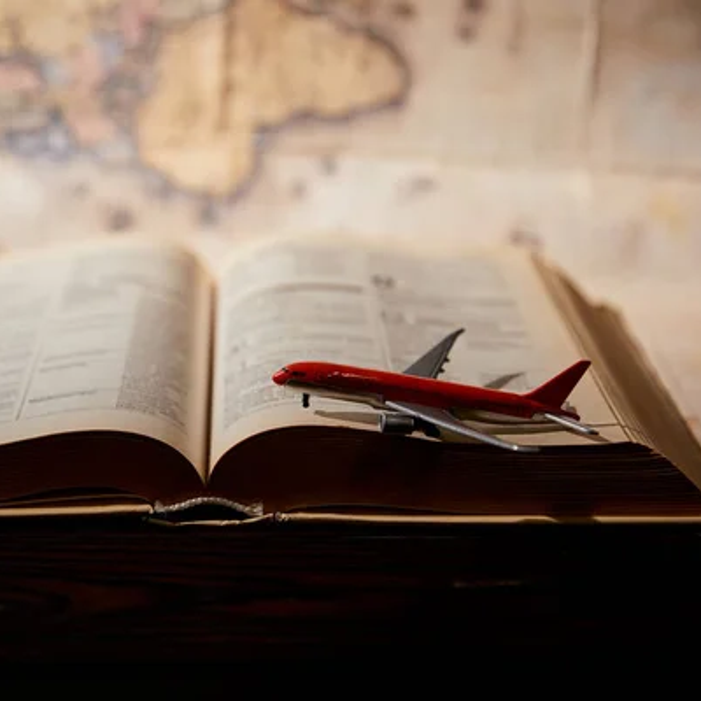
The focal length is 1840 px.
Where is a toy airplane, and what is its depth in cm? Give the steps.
Pixel: (440, 396)
Endpoints: (276, 379), (594, 431)
Span in the image = √((594 - 276)² + (431 - 379)²) = 322 px
Real span ≈ 11.4 cm
Depth = focal length × real span / span in the image = 1840 × 11.4 / 322 = 65.1 cm
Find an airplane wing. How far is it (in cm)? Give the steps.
Pixel: (454, 424)
Endpoints: (384, 402), (537, 451)
Span in the image = √((537 - 384)² + (451 - 402)²) = 161 px
Real span ≈ 5.6 cm
Depth = focal length × real span / span in the image = 1840 × 5.6 / 161 = 64.0 cm
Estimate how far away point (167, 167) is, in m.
0.915
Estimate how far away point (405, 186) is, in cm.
91.2
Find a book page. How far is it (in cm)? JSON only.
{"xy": [27, 354], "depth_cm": 70.8}
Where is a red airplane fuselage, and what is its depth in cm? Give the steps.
Pixel: (414, 389)
Endpoints: (274, 375), (575, 414)
Span in the image = √((575 - 274)² + (414 - 375)²) = 304 px
Real span ≈ 10.7 cm
Depth = focal length × real span / span in the image = 1840 × 10.7 / 304 = 64.8 cm
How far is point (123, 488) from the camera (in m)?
0.635
